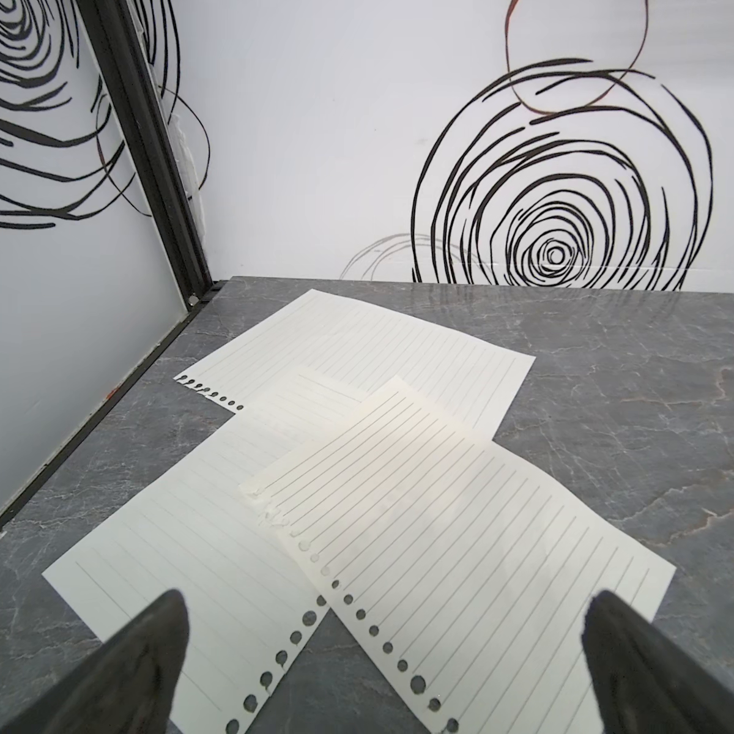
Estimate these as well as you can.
**How far ahead of your fingertips is the page near 346,337, counting only the way the gripper faces? Reply in plain English.**
Depth-wise, along the approach, the page near 346,337 lies in front of the fingers by 11.4 in.

**Verify: TCP axis passes within 2 in of the page near 346,337.**
Nope.

